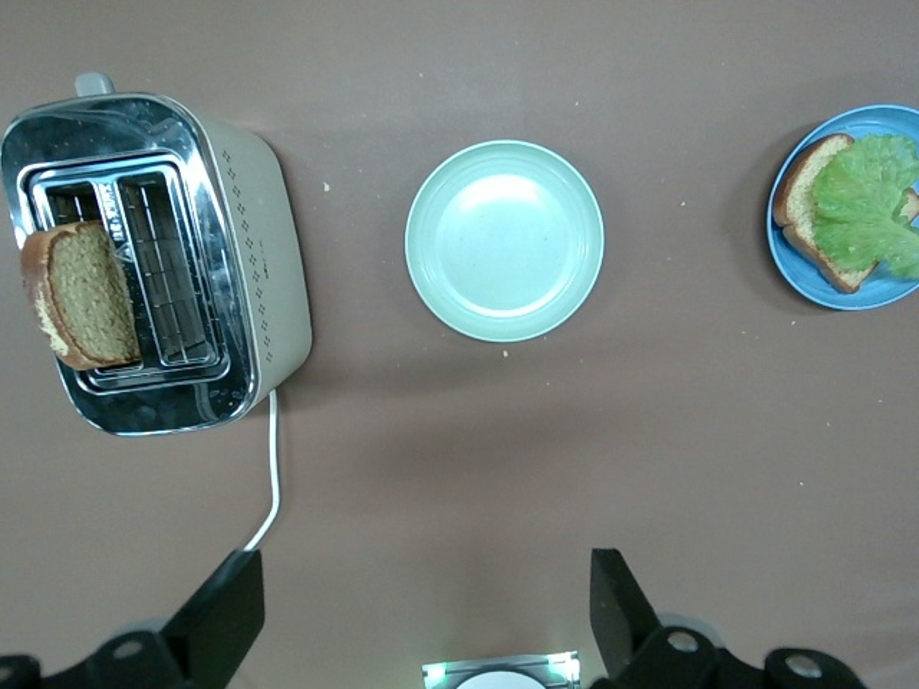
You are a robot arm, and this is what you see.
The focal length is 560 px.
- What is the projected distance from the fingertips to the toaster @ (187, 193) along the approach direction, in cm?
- 24.1 cm.
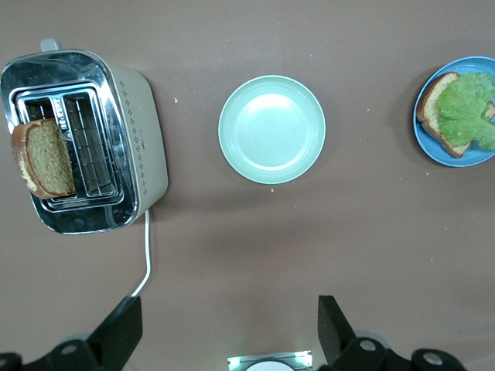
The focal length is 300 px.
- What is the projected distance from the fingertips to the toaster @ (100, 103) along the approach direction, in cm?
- 24.0 cm.
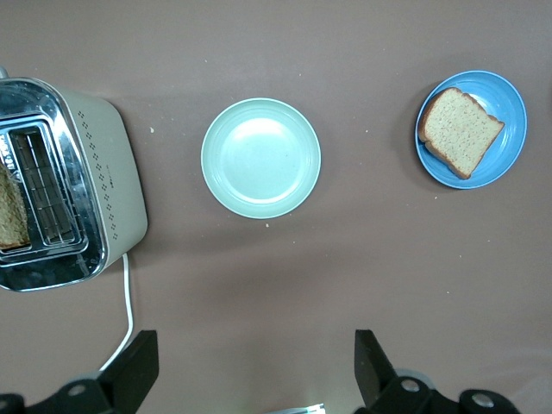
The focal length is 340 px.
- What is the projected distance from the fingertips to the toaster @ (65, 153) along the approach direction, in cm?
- 22.8 cm.
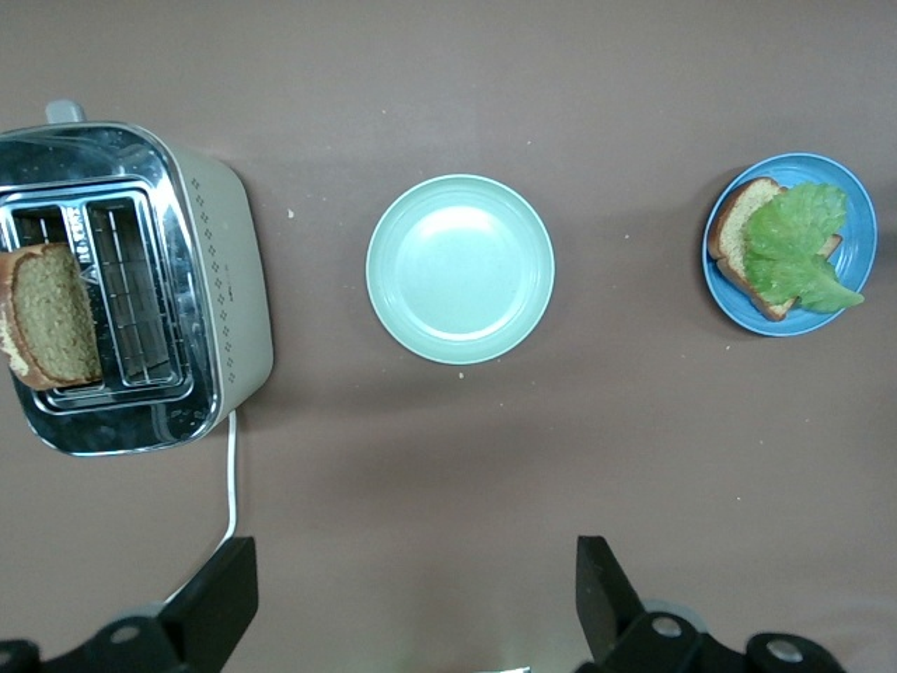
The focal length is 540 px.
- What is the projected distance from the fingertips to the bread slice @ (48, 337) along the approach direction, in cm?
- 22.3 cm.
